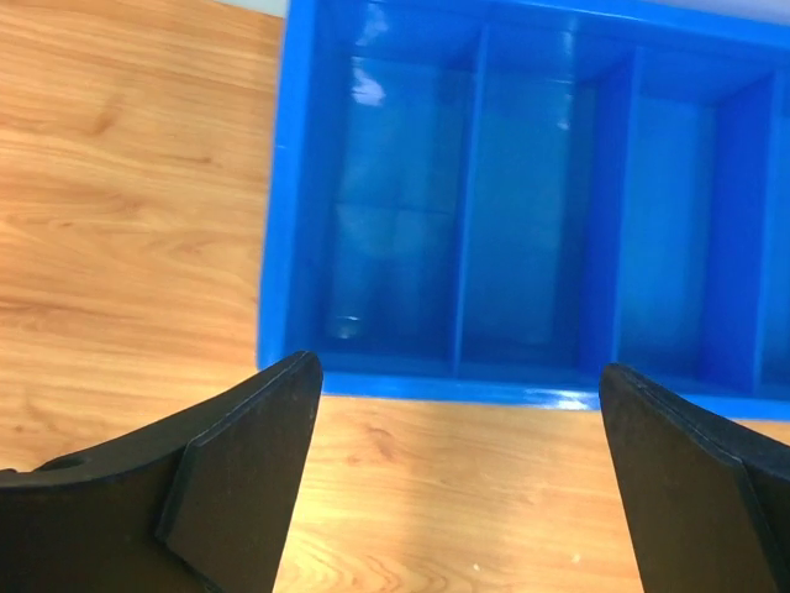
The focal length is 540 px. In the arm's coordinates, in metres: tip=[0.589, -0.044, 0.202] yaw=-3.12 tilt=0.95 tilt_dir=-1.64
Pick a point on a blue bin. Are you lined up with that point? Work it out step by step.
Blue bin: pixel (594, 182)
Going straight down, the gripper lands at: (424, 353)
Gap right in the image: about 0.102 m
Gap up in the image: about 0.108 m
Image right, in the arm's axes = (cos(yaw), sin(yaw)) = (cos(-3.12), sin(-3.12)) = (-1.000, -0.022)
Image up, in the arm's axes = (-sin(yaw), cos(yaw)) = (0.022, -1.000)
Move = gap right * image right + gap up * image up = 0.102 * (-1.000, -0.022) + 0.108 * (0.022, -1.000) = (-0.100, -0.110) m
New position = tip + move = (0.589, -0.044) + (-0.100, -0.110) = (0.489, -0.154) m
Distance to move = sqrt((-0.100)^2 + (-0.110)^2) = 0.149 m
Lined up (within 0.02 m)? 0.149 >= 0.02, so no
